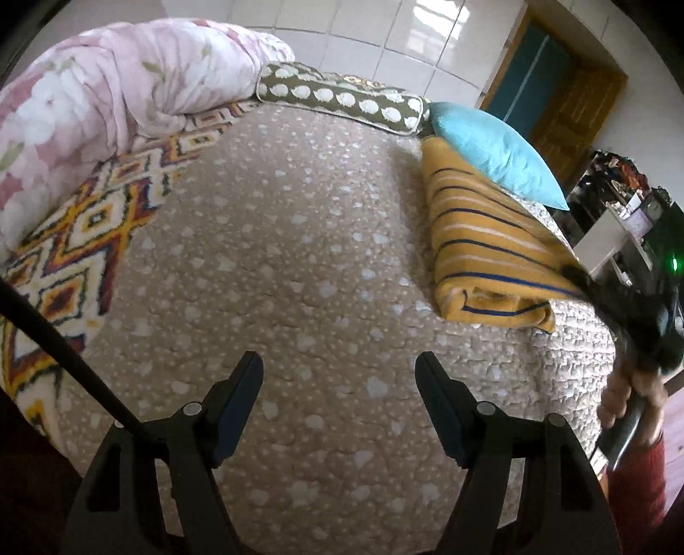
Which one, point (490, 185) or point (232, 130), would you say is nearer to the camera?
point (490, 185)

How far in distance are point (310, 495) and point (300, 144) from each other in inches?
18.89

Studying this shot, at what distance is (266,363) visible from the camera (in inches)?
7.17

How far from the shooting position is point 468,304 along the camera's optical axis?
0.793 feet

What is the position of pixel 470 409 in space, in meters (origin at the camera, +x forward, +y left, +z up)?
(0.072, -0.043, -0.040)

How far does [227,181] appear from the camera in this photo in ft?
0.976

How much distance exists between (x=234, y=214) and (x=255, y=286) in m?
0.101

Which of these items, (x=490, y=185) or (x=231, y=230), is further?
(x=490, y=185)

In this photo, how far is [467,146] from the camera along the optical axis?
1.590ft

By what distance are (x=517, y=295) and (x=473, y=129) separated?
44.2cm

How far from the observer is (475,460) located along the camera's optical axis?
52mm

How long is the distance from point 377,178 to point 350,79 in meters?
1.011

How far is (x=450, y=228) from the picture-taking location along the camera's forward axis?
0.273 meters

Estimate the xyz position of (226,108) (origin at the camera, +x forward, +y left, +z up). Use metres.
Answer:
(0.491, 0.276, 0.437)

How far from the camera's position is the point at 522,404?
207 mm

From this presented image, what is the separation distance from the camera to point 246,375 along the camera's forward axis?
0.302ft

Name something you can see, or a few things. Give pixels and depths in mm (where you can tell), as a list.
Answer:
- olive dotted bolster [342,98]: 482 mm
- turquoise pillow [492,150]: 476 mm
- pink floral duvet [98,111]
- patterned blanket [86,231]
- beige quilted bed [299,256]: 255 mm

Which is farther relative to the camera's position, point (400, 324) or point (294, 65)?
point (294, 65)
